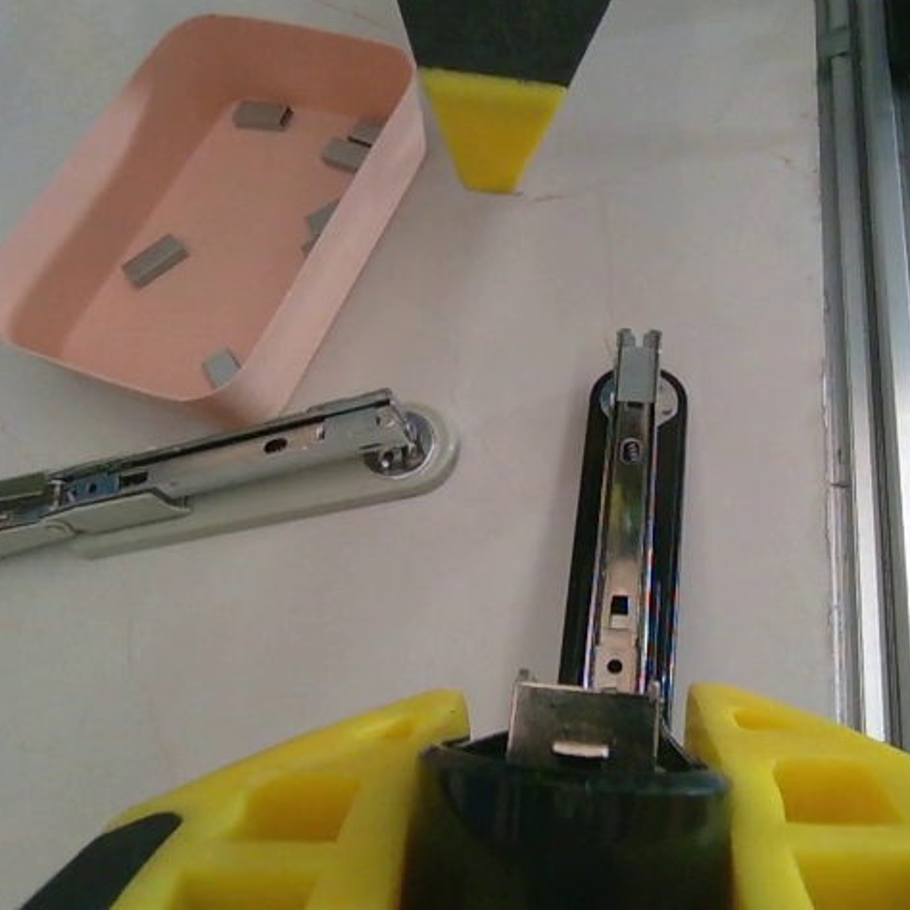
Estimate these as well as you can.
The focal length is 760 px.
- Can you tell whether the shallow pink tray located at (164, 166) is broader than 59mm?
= Yes.
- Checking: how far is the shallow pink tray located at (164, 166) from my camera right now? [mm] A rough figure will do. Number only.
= 355
